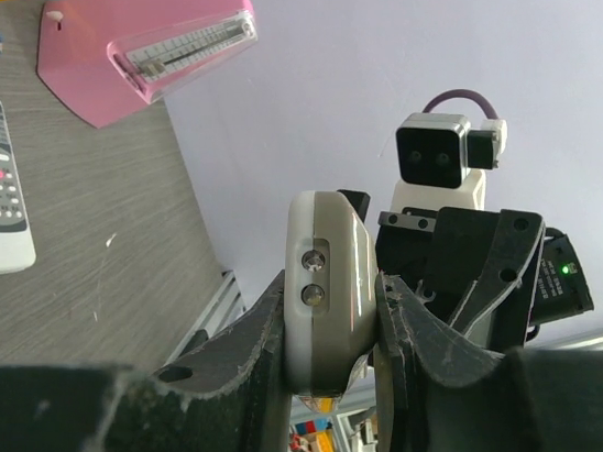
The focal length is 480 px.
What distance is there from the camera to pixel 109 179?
1.774ft

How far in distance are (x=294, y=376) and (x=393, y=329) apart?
0.080 ft

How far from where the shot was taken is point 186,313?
2.112 ft

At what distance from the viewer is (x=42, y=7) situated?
49.7 cm

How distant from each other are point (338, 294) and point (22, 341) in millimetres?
338

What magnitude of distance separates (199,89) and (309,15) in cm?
21.1

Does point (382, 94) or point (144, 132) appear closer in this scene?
point (144, 132)

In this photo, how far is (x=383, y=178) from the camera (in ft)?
2.607

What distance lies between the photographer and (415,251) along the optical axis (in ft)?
0.949

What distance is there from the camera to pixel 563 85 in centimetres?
73.2

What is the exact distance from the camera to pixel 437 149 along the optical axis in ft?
0.921

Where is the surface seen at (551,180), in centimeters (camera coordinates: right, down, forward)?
(42.8, -7.7, 77.1)

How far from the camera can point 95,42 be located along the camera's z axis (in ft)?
1.528

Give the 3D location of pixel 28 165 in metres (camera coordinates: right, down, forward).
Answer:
(-0.225, -0.050, 0.417)

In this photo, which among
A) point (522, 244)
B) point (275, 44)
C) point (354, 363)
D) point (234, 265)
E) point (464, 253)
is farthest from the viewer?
point (234, 265)

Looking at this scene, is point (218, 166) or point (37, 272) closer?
point (37, 272)

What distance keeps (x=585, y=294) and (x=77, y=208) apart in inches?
17.27

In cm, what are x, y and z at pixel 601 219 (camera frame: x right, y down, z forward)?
(52.4, -1.2, 77.7)

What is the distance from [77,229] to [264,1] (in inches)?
18.82

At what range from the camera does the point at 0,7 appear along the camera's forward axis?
434 millimetres

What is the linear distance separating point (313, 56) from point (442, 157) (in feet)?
1.750

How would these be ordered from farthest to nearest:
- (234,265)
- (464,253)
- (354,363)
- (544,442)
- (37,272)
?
(234,265) → (37,272) → (464,253) → (354,363) → (544,442)

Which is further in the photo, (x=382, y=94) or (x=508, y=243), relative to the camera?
(x=382, y=94)
